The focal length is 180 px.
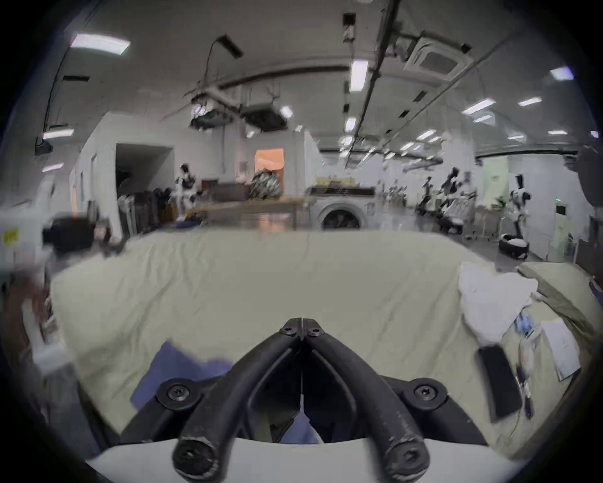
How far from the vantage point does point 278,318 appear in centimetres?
34.7

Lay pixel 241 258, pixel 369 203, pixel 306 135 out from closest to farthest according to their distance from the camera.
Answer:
pixel 241 258 → pixel 369 203 → pixel 306 135

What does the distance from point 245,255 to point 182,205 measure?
5.17 metres

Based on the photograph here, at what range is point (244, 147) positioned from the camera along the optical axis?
603.9 centimetres

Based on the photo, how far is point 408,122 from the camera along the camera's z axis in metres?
5.97

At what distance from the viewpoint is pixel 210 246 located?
30.00 inches

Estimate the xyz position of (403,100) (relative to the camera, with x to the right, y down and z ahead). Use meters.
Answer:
(4.354, -6.032, 5.201)

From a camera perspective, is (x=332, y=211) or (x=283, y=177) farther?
(x=283, y=177)

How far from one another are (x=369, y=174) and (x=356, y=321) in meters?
8.11

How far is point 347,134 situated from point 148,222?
8228 millimetres

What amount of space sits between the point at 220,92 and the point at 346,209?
14.363 ft

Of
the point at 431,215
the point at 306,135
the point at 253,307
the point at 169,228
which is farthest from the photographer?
the point at 306,135

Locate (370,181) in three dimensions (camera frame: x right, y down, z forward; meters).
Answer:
(3.071, -2.641, 7.261)

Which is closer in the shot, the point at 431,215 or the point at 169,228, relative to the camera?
the point at 169,228

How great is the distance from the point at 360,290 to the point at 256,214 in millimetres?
1125

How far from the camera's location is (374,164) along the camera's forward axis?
702.5 centimetres

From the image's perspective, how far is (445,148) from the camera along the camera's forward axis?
446.8 cm

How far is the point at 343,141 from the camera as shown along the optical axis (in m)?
7.06

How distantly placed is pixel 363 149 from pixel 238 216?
7601 mm

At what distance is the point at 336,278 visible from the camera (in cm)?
49.7

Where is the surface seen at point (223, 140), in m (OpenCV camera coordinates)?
(-2.872, -3.724, 5.530)

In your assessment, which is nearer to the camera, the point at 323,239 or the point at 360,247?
the point at 360,247

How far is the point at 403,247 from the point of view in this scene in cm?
71.0
